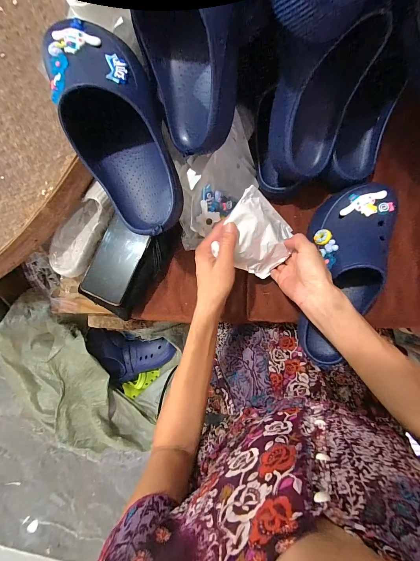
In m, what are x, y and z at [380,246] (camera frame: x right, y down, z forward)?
(0.239, -0.047, 0.358)

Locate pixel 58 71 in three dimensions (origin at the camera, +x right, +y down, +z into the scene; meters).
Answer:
(-0.185, -0.254, 0.311)

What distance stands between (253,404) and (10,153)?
691 millimetres

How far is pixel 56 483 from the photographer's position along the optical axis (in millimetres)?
1317

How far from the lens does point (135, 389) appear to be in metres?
1.03

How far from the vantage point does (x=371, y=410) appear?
1.358 feet

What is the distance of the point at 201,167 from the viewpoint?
0.38 m

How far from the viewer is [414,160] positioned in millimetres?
413

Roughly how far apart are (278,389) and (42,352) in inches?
36.80

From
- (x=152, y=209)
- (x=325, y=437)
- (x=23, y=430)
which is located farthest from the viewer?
(x=23, y=430)

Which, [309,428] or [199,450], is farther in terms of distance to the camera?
[199,450]

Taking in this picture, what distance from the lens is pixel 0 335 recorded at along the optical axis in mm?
948

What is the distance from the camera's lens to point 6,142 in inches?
21.16

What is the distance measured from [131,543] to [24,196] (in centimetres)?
58.2

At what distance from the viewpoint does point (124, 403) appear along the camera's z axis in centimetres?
100.2

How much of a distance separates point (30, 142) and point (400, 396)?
763 millimetres

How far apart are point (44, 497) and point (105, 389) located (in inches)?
39.24

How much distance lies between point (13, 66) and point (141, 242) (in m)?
0.52

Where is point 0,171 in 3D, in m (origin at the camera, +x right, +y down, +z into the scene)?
(-0.441, -0.229, 0.536)

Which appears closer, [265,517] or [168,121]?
[265,517]

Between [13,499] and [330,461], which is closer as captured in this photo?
[330,461]

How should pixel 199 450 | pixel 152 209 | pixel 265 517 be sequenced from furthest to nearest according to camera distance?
1. pixel 199 450
2. pixel 152 209
3. pixel 265 517

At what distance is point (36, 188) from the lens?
50.8cm
